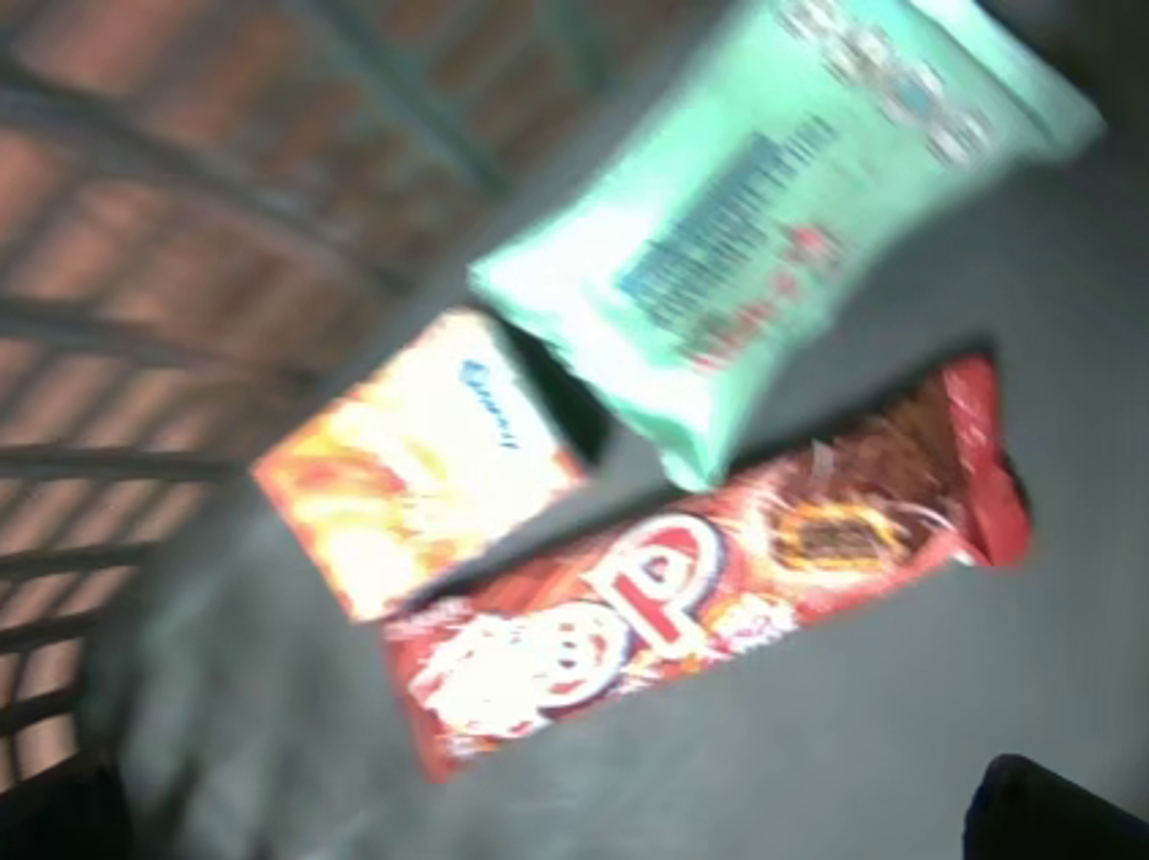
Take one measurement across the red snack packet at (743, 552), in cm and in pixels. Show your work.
Physical size ≈ 17.1 cm
Endpoints: (397, 684), (1000, 455)
Size in the image = √((1000 − 397)² + (684 − 455)²) = 645 px
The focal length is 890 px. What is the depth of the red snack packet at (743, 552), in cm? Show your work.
Depth = focal length × physical size ÷ size in the image = 890 × 17.1 ÷ 645 = 23.6 cm
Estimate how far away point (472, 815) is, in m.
0.262
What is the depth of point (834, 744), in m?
0.238
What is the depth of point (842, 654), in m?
0.236
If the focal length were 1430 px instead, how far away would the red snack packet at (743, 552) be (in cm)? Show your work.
Depth = focal length × physical size ÷ size in the image = 1430 × 17.1 ÷ 645 = 37.9 cm
